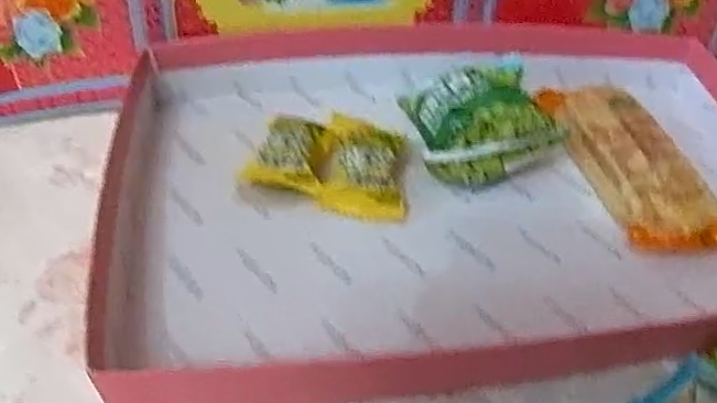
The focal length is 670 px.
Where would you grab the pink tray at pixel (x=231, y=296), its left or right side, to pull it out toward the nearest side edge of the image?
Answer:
left
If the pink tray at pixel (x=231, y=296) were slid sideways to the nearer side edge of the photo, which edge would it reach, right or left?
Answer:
left
